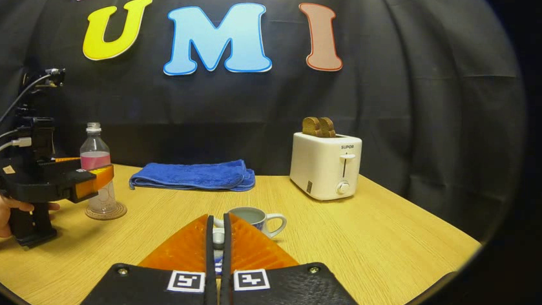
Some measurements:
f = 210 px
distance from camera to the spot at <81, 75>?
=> 462 millimetres
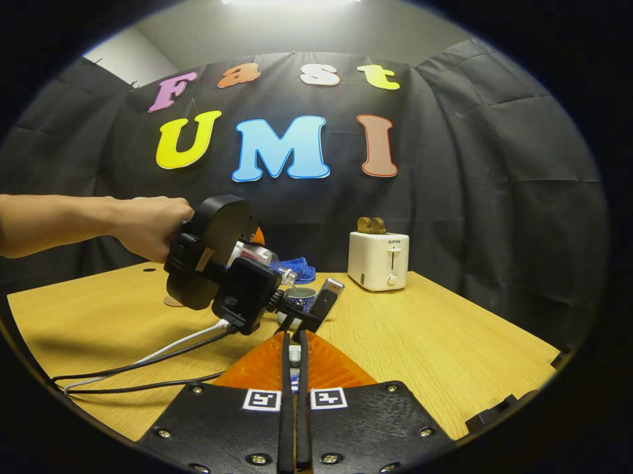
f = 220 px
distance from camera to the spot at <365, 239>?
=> 551 millimetres
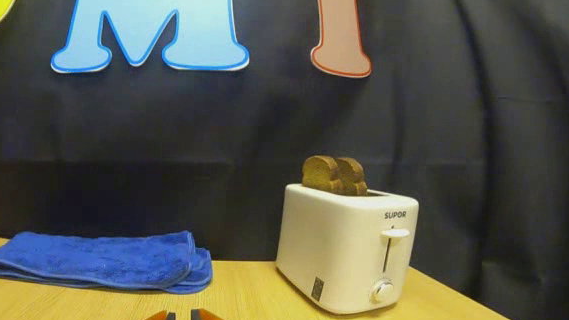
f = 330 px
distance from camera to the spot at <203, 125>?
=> 521 millimetres
